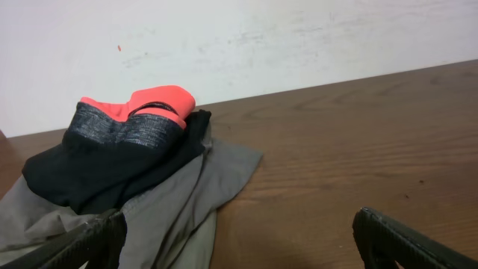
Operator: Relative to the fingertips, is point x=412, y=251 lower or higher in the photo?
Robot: In the photo, point x=412, y=251 appears lower than the fingertips.
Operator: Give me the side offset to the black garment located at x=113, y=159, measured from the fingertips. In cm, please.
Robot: It's 12.0cm left.
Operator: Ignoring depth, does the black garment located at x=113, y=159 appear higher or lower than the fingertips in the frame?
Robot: The black garment located at x=113, y=159 is higher in the frame.
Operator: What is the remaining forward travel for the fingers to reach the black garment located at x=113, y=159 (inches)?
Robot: 4.9in from the fingertips.
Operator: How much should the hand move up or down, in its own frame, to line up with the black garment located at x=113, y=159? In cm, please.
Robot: Shift 5.0cm down.
